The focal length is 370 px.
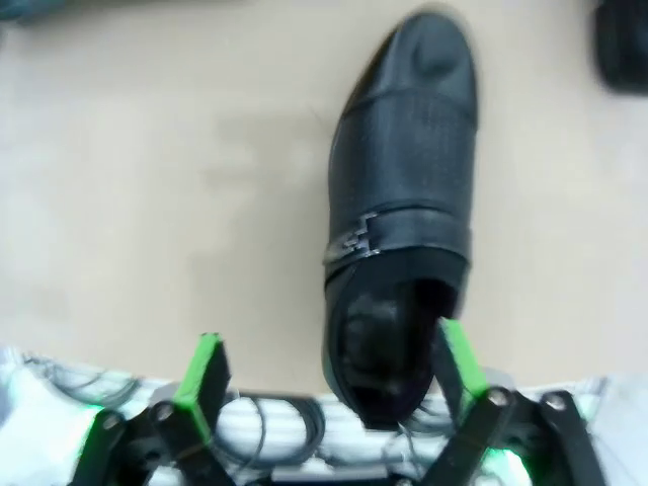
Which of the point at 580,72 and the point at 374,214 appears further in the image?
the point at 580,72

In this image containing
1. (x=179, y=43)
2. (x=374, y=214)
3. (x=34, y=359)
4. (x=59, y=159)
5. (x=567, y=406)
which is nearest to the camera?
(x=567, y=406)

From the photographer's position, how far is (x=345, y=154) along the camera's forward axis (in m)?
0.220

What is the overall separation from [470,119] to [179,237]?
0.220 metres

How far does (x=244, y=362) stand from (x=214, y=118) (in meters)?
0.196

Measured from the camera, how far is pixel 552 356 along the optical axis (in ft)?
1.004

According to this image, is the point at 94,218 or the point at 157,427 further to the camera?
the point at 94,218

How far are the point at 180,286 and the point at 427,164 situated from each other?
0.668 ft

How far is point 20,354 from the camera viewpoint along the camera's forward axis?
1.499 ft

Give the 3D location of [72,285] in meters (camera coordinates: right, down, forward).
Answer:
(-0.225, 0.029, 0.273)

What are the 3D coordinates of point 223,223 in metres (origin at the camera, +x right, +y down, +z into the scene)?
(-0.074, -0.022, 0.262)

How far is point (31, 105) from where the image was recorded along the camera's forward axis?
0.739 feet

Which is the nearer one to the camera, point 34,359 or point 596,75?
point 596,75

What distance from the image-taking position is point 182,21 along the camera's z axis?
216 millimetres

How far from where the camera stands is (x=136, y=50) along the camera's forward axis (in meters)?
0.220

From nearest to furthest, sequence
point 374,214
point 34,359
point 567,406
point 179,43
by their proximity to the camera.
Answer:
point 567,406, point 374,214, point 179,43, point 34,359

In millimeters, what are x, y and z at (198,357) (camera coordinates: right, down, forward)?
(-42, 35, 114)

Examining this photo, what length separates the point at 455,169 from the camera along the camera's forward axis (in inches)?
7.69

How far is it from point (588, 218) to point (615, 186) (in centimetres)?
4.5

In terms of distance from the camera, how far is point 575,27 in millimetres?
218

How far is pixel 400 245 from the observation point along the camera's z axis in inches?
7.18

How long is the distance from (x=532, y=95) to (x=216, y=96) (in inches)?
9.43

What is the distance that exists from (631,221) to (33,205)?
560 mm
